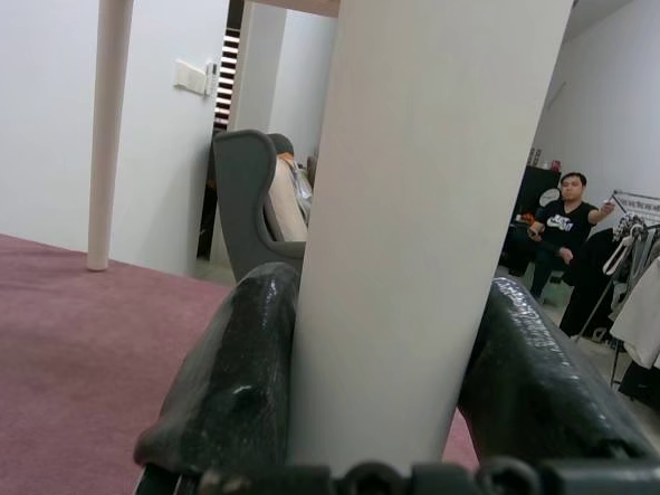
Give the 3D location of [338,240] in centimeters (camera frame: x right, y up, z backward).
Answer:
(0.1, 0.1, -6.8)

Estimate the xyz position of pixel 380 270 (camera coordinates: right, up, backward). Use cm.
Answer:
(0.7, -0.3, -6.6)

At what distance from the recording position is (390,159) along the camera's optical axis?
0.207 ft

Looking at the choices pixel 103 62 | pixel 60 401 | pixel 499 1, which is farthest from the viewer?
pixel 103 62

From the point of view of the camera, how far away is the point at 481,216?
6.5cm

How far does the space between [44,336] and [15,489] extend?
199 millimetres

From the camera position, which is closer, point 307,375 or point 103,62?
point 307,375

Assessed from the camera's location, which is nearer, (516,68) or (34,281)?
(516,68)

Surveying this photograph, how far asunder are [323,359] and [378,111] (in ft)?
0.128

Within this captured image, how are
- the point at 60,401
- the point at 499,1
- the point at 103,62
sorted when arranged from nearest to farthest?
1. the point at 499,1
2. the point at 60,401
3. the point at 103,62

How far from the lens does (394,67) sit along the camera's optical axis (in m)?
0.061

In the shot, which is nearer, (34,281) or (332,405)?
(332,405)

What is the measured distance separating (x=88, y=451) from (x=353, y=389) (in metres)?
0.313

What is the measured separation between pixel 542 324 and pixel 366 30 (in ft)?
0.163

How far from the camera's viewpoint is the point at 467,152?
62 millimetres

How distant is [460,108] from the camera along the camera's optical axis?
6.1cm

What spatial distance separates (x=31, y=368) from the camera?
385 millimetres

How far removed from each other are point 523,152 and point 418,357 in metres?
0.034

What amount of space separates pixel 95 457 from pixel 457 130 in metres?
0.339

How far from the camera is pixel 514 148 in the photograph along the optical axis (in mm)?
64

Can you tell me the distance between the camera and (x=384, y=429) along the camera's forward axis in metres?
0.073

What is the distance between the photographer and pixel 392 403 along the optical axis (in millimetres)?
72

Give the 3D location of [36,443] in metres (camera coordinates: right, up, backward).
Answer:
(-0.198, -0.132, -0.306)
